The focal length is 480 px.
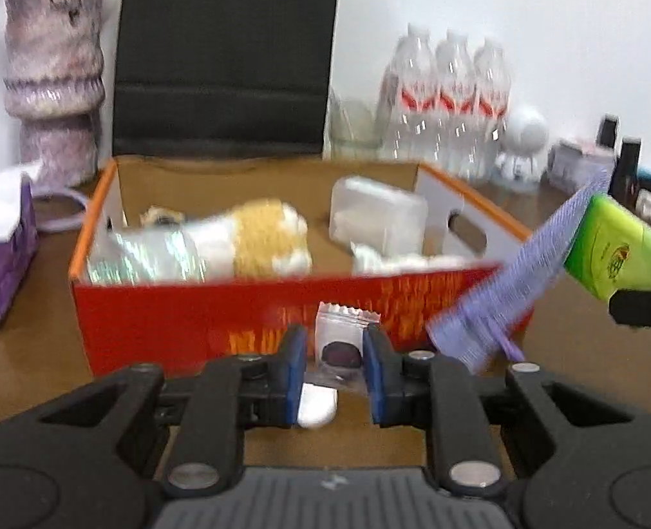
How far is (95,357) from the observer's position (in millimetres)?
258

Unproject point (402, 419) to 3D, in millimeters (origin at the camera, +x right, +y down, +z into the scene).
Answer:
(16, 33, 99)

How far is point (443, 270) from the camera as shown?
0.975ft

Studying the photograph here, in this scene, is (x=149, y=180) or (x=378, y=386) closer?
(x=378, y=386)

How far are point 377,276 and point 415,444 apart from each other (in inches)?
3.98

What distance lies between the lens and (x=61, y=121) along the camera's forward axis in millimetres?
486

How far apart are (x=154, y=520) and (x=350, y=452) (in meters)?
0.21

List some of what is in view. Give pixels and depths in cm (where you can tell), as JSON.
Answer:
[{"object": "red cardboard box", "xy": [234, 321], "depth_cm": 27.0}, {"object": "crinkly clear sachet", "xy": [341, 337]}]

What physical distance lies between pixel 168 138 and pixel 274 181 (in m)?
0.15

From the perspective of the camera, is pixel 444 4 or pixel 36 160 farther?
pixel 444 4

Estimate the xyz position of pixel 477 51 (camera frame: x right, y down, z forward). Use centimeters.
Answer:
(23.2, -32.0, 65.4)

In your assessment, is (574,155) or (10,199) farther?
(574,155)

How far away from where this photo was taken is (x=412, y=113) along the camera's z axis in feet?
2.07

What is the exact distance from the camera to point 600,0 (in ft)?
2.12

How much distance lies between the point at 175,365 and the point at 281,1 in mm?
408

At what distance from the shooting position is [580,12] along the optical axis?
2.146 feet

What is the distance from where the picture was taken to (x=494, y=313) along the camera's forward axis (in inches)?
9.90

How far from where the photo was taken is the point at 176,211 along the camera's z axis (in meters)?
0.46
